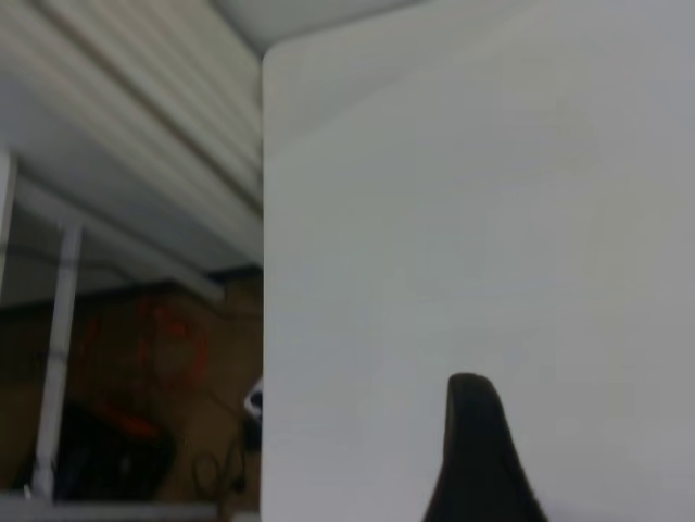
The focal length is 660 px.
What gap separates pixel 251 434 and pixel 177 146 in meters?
1.129

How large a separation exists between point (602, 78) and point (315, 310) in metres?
0.374

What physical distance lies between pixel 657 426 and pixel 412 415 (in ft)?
0.688

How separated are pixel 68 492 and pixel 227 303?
621mm

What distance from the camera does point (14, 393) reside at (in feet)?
6.715

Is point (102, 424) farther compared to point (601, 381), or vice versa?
point (102, 424)

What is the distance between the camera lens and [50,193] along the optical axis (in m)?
1.174

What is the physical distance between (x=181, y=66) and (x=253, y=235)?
28.7 cm

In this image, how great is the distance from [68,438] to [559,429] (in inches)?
59.23

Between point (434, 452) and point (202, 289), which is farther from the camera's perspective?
point (202, 289)

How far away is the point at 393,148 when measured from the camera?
2.393 feet

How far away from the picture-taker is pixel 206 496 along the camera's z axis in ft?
5.736

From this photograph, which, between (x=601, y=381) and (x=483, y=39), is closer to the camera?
(x=601, y=381)

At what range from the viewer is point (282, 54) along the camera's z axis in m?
0.822

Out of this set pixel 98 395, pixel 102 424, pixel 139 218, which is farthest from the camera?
pixel 98 395

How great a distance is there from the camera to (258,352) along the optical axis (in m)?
1.840

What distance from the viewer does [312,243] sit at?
0.725 metres

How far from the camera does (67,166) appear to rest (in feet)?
3.568

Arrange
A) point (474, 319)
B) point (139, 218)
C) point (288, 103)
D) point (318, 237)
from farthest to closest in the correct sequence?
point (139, 218), point (288, 103), point (318, 237), point (474, 319)

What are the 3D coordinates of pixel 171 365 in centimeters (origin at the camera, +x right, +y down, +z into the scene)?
(-52.4, 27.7, 190.4)

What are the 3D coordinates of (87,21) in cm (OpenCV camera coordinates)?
(-26.2, -24.3, 65.9)

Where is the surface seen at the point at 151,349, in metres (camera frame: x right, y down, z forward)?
(-0.591, 0.235, 1.943)

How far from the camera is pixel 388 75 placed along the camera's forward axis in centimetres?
76.1
